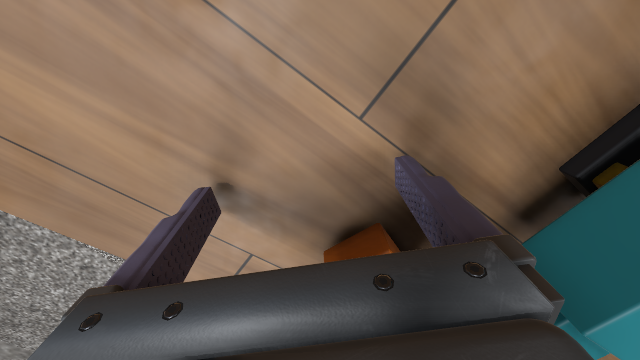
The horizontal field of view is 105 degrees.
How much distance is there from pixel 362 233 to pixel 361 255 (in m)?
0.02

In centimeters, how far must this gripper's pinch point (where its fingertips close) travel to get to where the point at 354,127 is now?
4.7

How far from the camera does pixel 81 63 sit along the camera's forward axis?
0.13m

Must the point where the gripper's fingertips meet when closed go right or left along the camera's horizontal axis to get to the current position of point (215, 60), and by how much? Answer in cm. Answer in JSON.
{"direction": "left", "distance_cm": 4.5}

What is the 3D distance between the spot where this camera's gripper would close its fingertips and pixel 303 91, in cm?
5.5

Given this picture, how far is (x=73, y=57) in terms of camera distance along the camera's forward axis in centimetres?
12.6

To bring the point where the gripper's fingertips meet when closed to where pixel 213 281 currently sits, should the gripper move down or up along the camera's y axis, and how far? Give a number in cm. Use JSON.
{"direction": "down", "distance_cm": 2.3}

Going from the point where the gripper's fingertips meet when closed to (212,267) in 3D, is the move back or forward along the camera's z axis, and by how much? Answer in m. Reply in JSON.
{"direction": "forward", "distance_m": 0.045}

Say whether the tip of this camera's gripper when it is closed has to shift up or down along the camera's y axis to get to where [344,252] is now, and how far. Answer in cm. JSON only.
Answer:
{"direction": "down", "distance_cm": 4.8}

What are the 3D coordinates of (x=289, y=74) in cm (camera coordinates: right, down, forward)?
(-1.6, -5.7, 13.3)

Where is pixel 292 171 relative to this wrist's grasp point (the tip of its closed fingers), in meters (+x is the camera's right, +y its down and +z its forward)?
(-0.008, -0.009, 0.008)

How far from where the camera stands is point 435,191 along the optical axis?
10.6cm

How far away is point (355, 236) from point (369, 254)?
0.02 meters

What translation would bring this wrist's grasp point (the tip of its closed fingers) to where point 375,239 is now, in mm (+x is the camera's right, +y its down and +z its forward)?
(48, 37, 16)

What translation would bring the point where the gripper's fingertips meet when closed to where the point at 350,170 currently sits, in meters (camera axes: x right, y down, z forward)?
(0.030, -0.010, 0.009)

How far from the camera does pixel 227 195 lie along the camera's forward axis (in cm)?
16.7

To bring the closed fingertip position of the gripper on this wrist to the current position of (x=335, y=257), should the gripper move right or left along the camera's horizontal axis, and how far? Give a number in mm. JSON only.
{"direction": "right", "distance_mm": 21}

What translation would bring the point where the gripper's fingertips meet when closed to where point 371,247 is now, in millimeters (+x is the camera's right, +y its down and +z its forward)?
(44, 42, 13)

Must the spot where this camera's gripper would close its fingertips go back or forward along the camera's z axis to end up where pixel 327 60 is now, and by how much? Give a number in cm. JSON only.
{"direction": "back", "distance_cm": 2.2}

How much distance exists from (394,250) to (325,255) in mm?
51
